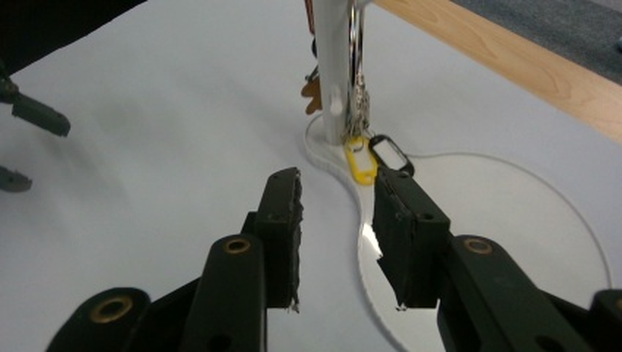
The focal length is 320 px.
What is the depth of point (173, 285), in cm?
25.2
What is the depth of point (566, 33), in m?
1.163
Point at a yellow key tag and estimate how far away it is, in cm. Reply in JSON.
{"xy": [361, 160], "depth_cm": 27.2}
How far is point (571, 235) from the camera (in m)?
0.228
